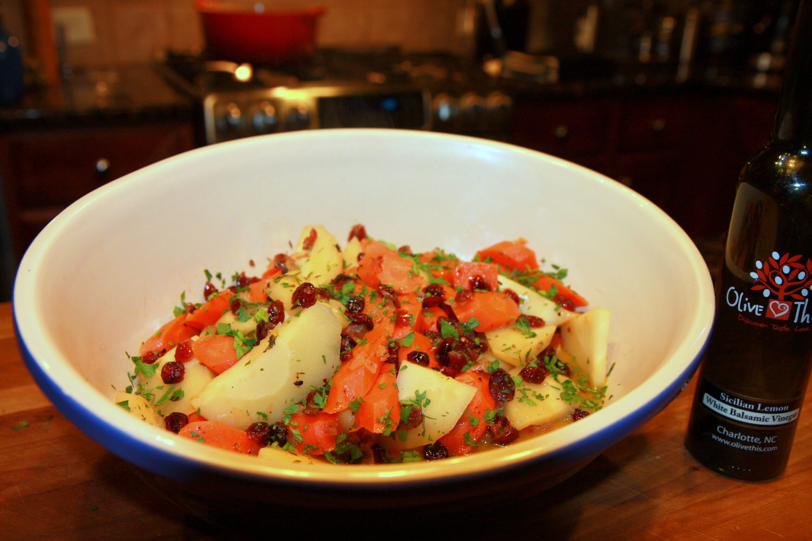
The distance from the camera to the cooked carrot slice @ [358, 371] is 0.399 metres.
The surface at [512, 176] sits 0.535 metres from the camera.
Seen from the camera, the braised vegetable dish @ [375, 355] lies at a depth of 0.410 metres.
